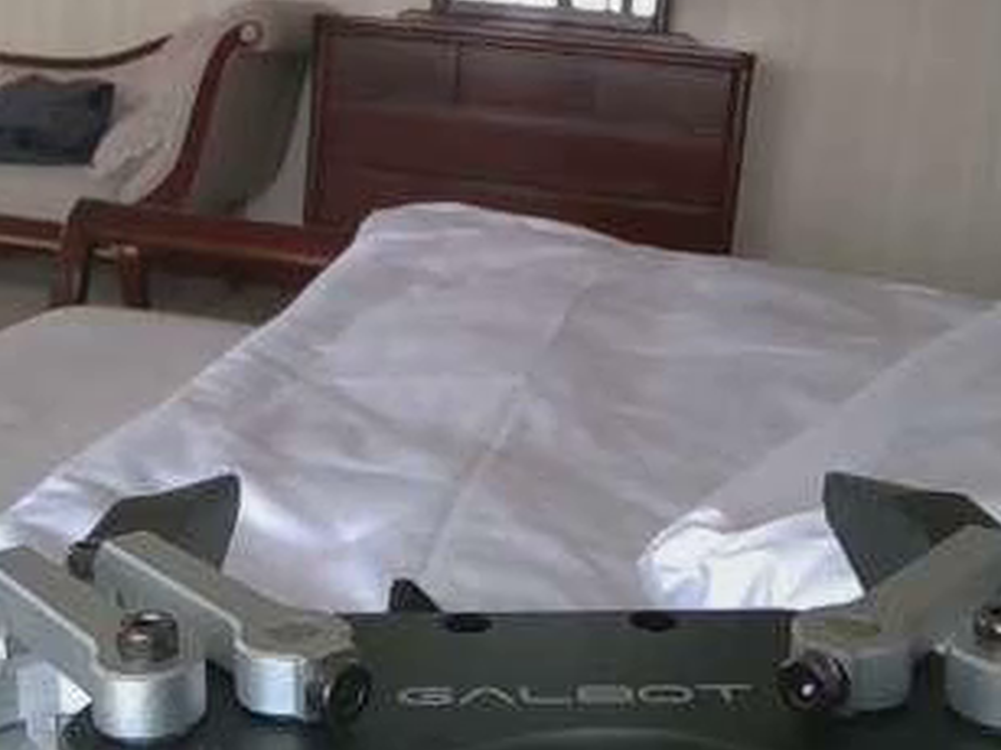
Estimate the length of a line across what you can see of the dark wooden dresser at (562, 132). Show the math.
Actual size ≈ 112.9 cm
Edge pixels: (314, 117), (740, 144)
Apparent size = √((740 − 314)² + (144 − 117)²) = 427 px
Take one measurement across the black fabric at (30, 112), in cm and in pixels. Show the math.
Actual size ≈ 24.4 cm
Edge pixels: (30, 76), (30, 161)
Apparent size = 161 − 76 = 85 px
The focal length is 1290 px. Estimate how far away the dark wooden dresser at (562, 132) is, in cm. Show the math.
Distance = focal length × actual size / apparent size = 1290 × 112.9 / 427 = 341.1 cm
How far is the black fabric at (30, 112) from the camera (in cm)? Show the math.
Distance = focal length × actual size / apparent size = 1290 × 24.4 / 85 = 370.3 cm
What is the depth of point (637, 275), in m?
1.620
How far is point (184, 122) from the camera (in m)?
3.261
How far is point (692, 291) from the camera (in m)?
1.565
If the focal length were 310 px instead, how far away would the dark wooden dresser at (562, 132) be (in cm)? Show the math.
Distance = focal length × actual size / apparent size = 310 × 112.9 / 427 = 82.0 cm
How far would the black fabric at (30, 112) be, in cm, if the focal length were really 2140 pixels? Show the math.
Distance = focal length × actual size / apparent size = 2140 × 24.4 / 85 = 614.3 cm
